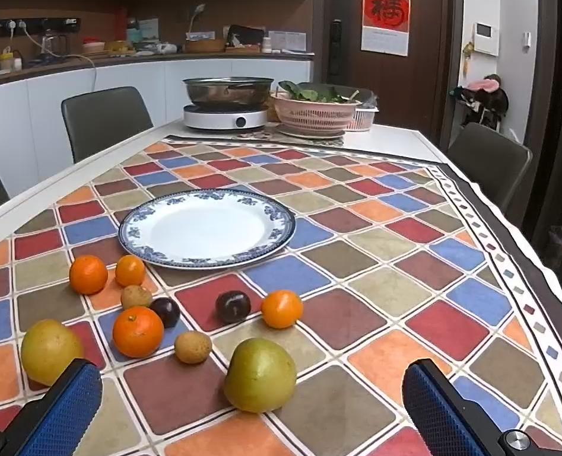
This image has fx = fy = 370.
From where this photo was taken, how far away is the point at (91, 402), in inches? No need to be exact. 4
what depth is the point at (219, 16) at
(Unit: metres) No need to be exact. 2.10
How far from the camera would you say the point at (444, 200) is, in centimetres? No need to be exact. 62
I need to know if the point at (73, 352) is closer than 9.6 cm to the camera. No.
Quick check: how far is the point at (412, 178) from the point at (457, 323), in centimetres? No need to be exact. 46
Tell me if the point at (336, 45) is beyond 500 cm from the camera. No.
